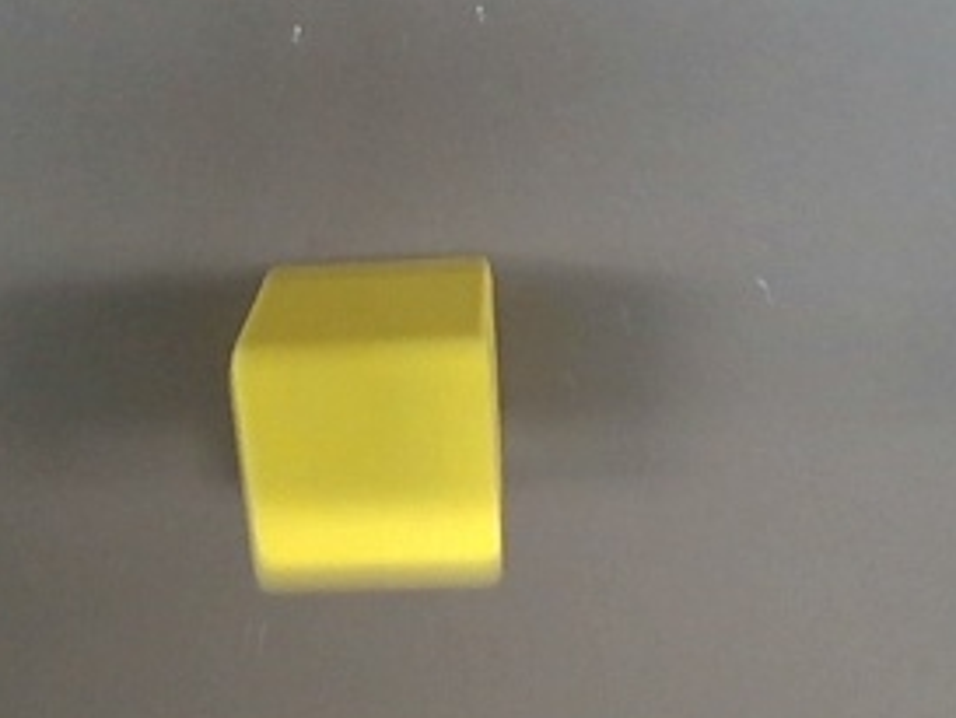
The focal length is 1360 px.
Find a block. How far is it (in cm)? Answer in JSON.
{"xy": [372, 425], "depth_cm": 26.7}
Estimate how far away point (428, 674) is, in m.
0.342
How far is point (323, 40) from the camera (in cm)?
28.7
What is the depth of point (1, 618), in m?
0.344
